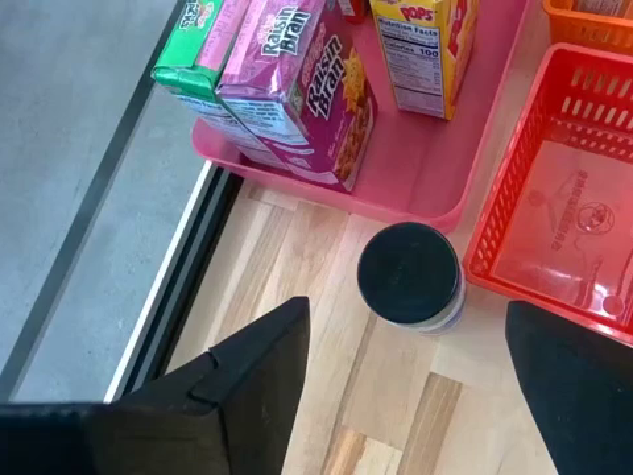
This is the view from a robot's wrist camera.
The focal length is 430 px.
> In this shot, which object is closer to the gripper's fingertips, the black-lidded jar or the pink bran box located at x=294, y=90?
black-lidded jar
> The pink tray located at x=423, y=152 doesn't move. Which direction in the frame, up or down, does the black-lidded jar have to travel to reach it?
up
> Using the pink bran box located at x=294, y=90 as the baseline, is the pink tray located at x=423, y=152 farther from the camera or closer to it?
farther
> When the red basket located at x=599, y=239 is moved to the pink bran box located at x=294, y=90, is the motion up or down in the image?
up
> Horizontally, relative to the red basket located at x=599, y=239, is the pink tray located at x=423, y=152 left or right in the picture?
left
